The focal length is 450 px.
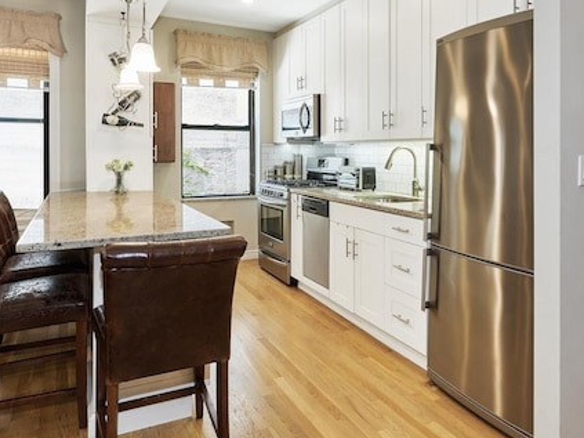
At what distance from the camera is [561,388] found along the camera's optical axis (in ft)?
5.81

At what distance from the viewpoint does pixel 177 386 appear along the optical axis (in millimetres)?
2031

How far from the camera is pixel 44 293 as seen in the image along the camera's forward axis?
191 centimetres

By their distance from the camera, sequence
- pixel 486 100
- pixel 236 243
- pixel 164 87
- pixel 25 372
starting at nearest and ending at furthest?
1. pixel 236 243
2. pixel 486 100
3. pixel 25 372
4. pixel 164 87

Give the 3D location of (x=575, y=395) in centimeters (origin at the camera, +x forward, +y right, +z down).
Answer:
(182, 105, 66)

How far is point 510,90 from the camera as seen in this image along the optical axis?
1.97 m

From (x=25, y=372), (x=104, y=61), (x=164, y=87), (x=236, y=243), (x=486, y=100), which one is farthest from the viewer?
(x=164, y=87)

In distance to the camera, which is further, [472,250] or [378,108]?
[378,108]

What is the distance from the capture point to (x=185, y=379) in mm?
2045

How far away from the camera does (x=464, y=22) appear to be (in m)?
2.85

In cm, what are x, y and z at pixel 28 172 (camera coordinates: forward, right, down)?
(391, -242, -43)

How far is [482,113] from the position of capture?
6.92 ft

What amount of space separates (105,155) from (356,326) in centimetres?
245

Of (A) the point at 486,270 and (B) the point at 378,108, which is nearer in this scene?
(A) the point at 486,270

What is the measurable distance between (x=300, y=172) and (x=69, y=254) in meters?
2.94

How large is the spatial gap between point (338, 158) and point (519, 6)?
2309mm

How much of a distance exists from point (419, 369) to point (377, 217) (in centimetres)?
97

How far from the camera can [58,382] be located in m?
2.39

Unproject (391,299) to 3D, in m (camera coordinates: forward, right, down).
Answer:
(2.97, 0.63, 0.51)

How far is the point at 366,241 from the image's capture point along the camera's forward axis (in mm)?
3216

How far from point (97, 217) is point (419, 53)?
7.90 ft

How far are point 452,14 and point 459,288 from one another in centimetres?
177
